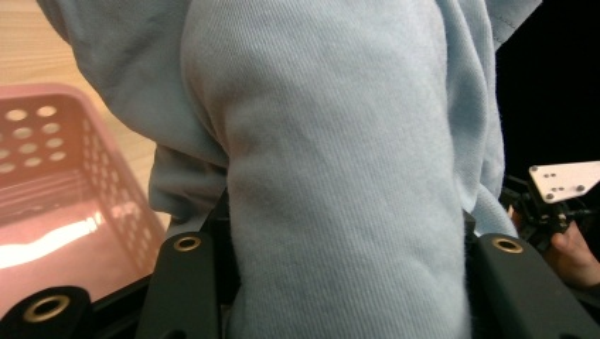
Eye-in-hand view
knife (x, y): knife not found
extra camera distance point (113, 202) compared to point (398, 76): 0.155 m
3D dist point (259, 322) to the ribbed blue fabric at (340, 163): 0.032 m
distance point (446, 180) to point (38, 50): 0.406 m
